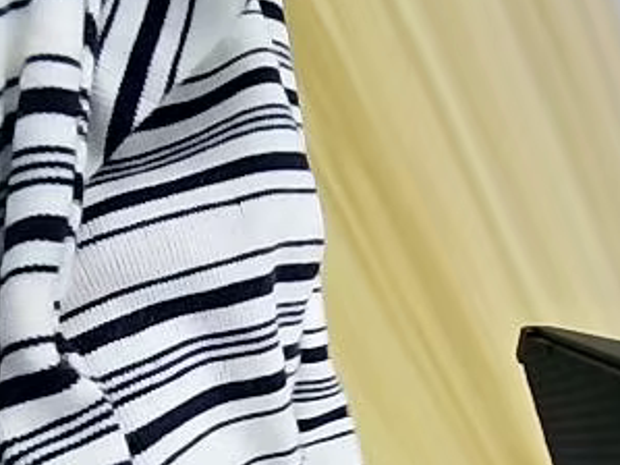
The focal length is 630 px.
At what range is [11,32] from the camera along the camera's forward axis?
0.328ft

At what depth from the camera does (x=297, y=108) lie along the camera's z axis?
147 mm

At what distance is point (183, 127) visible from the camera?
123 millimetres

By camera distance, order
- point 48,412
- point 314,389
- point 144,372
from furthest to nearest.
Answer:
point 314,389 → point 144,372 → point 48,412

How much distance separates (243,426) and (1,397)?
4.8 cm

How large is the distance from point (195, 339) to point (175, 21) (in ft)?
0.200

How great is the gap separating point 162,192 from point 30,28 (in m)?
0.034

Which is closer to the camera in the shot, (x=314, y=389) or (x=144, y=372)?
(x=144, y=372)

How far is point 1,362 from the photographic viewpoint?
8.2cm

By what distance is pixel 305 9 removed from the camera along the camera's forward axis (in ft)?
0.541

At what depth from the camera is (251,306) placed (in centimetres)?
12.2

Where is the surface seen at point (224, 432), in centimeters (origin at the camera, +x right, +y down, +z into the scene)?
(-1.6, 3.7, 11.3)

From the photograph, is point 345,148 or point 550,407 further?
point 345,148

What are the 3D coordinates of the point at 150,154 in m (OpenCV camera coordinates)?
(-0.030, -0.014, 0.117)

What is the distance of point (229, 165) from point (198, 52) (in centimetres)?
2.2

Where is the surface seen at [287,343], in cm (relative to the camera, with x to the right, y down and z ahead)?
(-0.5, 2.4, 13.2)

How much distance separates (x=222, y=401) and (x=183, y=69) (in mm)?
64

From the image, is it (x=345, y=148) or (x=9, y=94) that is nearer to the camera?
(x=9, y=94)

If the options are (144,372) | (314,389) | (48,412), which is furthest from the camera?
(314,389)

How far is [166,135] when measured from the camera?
0.120 m

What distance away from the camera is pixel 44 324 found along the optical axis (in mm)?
85

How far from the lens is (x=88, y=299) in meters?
0.102
